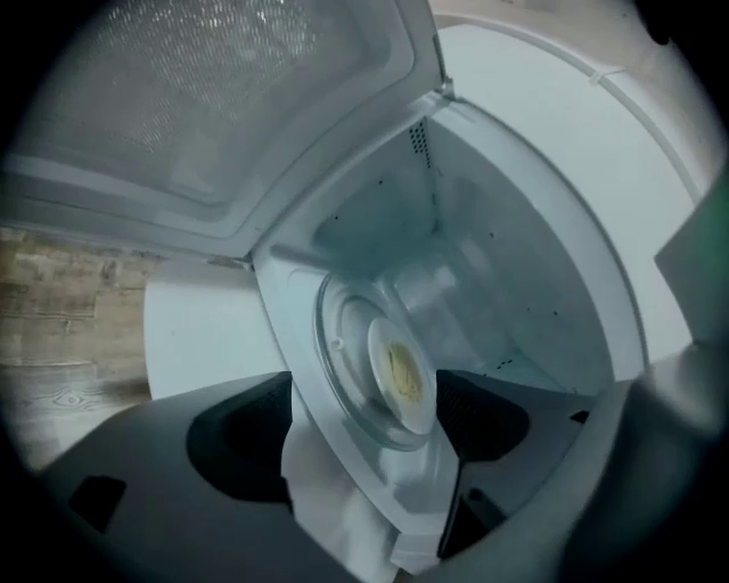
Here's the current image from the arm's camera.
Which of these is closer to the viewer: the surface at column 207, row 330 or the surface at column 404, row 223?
The nearer one is the surface at column 207, row 330.
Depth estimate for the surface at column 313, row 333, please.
The camera is 13.9cm from the surface at column 313, row 333.
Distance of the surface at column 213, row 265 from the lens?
It's about 13.5cm away.
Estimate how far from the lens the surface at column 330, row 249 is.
Roughly 20.2cm.
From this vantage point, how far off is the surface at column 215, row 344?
Somewhere near 10.6cm.
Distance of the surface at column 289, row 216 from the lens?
It's 12.8cm away.
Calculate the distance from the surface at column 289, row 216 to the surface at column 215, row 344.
Just about 11.9cm.
